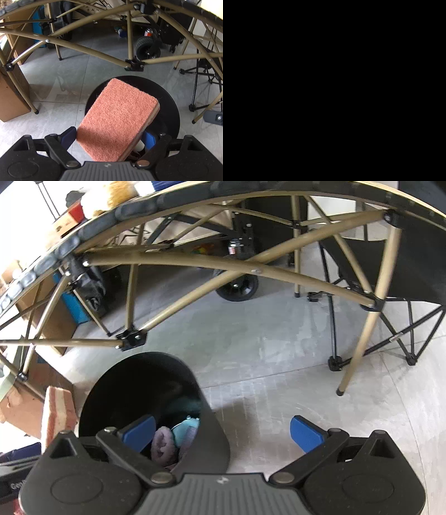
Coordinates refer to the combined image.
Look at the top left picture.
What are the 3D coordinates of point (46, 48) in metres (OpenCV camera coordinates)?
(-0.547, -0.366, 0.890)

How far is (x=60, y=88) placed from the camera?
633mm

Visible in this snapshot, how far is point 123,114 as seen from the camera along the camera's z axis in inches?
4.97

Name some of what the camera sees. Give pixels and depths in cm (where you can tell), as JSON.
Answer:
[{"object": "black wheel", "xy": [147, 49], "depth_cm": 75.1}, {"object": "grey tiled floor", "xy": [79, 81], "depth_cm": 67.1}, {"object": "cardboard box", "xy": [1, 95]}, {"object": "folding bench", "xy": [32, 107], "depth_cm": 47.8}]

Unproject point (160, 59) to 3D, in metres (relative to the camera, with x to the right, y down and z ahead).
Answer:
(0.122, -0.079, 0.281)

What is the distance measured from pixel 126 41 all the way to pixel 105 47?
0.723ft

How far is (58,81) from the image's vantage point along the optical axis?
66.1 centimetres

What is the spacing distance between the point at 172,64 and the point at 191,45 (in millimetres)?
643

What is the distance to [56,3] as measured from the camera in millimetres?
525

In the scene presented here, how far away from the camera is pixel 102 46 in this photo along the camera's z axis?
0.910 m

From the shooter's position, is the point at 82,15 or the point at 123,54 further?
the point at 123,54

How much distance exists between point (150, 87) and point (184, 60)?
816 millimetres

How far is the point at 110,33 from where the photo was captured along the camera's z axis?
107.0 cm

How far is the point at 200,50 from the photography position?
0.731ft

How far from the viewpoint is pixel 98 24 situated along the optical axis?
1.140 metres

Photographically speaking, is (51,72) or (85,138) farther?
(51,72)

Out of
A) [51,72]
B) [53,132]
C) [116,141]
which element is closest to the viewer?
[116,141]

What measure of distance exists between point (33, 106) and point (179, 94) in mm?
802
